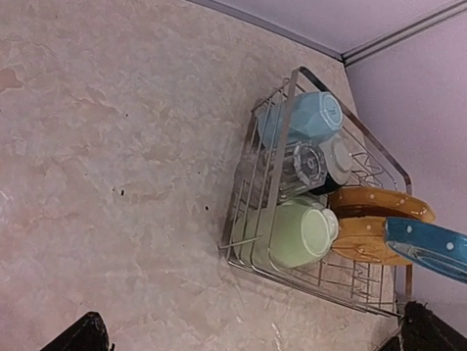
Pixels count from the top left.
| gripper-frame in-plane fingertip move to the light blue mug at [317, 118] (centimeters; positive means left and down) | [-9.2, 6.4] |
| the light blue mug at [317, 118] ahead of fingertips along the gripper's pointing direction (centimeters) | 37.6 |
